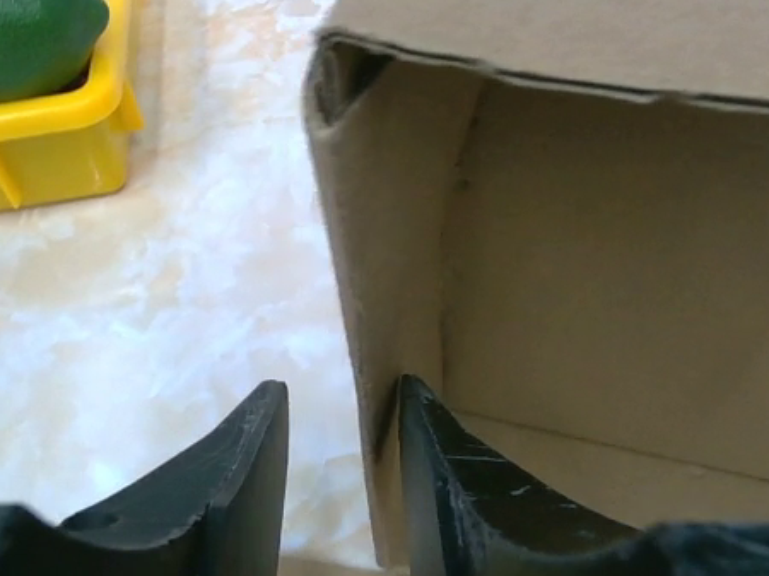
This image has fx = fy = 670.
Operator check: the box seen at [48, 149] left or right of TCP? left
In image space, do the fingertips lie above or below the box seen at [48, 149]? below
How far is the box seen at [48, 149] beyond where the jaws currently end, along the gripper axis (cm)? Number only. 16.5
